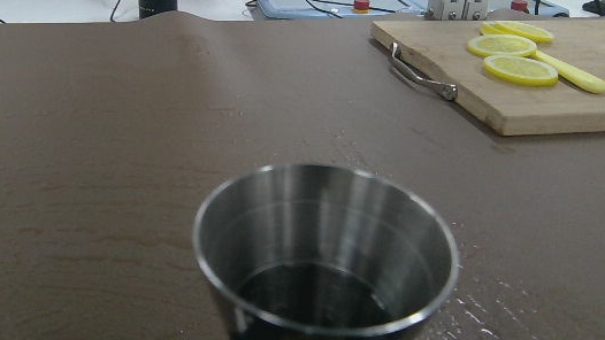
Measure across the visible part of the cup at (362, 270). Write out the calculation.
Actual size ≈ 4.8 cm
Edges: (201, 270), (457, 270)
Size in pixels = 457 - 201 = 256 px
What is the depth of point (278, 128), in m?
0.39
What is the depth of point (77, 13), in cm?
102.0
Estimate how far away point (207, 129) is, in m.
0.38
